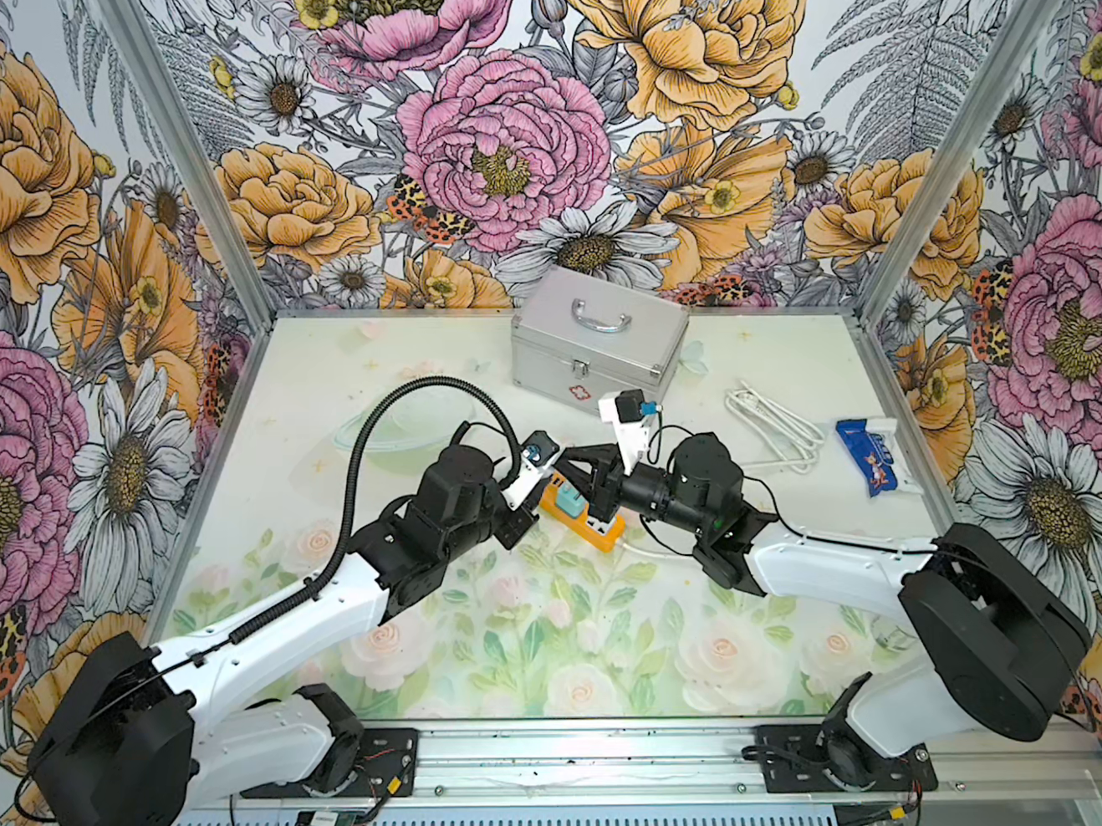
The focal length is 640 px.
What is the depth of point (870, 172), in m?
1.050
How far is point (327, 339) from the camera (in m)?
1.212
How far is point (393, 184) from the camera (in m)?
1.056
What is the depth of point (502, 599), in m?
0.887
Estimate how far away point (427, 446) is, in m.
1.058
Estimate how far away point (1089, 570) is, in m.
0.781
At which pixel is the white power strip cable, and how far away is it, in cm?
(794, 441), 103.1 cm
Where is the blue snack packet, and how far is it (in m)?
(872, 453), 0.996 m
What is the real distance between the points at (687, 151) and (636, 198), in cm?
11.3
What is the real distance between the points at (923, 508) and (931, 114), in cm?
60.4
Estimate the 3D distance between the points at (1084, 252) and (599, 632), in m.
0.774
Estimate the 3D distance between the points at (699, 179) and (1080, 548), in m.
0.727
